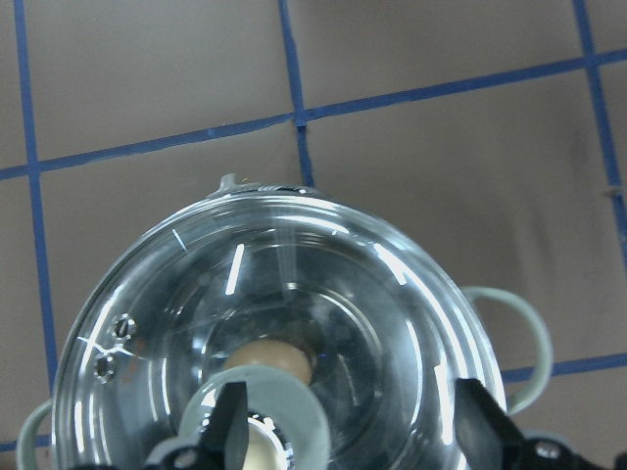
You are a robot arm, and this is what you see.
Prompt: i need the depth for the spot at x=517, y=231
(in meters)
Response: ~0.362 m

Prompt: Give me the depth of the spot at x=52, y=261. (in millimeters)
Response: ~397 mm

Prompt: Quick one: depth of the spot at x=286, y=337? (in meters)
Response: ~0.326 m

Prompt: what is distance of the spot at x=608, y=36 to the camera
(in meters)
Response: ~0.366 m

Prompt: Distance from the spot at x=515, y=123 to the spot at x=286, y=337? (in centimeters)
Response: ~24.9 cm

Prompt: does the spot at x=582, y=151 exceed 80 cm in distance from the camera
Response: nope

